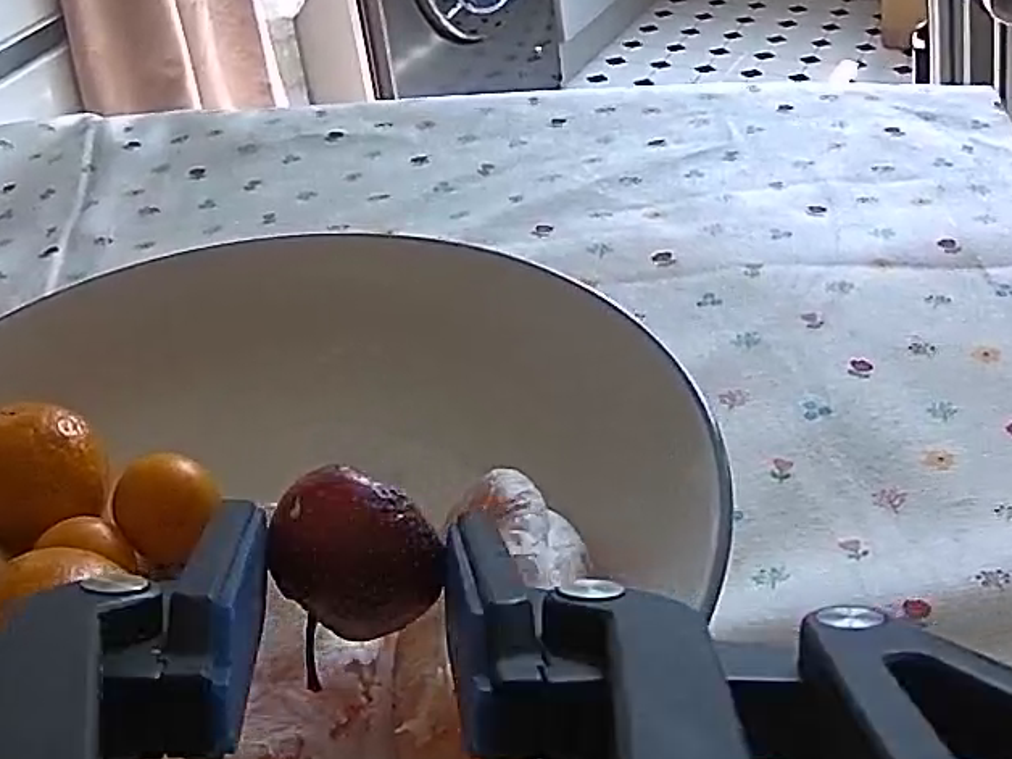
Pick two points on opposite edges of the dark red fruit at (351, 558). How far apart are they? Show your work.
True size ≈ 1.7 cm
Edges: (311, 613), (401, 493)
Apparent size = √((401 − 311)² + (613 − 493)²) = 150 px
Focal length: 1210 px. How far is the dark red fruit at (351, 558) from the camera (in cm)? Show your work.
Distance = focal length × true size ÷ apparent size = 1210 × 1.7 ÷ 150 = 13.7 cm
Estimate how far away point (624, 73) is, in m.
2.310
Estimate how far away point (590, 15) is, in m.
2.358
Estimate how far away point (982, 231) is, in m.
0.337
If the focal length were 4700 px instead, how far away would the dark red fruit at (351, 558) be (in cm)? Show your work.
Distance = focal length × true size ÷ apparent size = 4700 × 1.7 ÷ 150 = 53.3 cm
